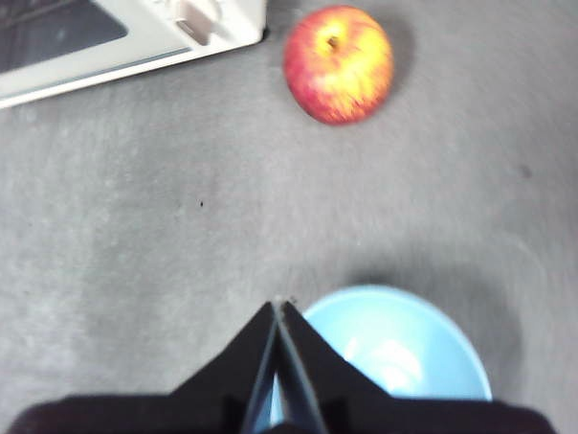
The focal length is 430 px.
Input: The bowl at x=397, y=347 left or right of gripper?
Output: right
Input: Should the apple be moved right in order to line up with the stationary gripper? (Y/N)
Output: N
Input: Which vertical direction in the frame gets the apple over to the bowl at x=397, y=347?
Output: down
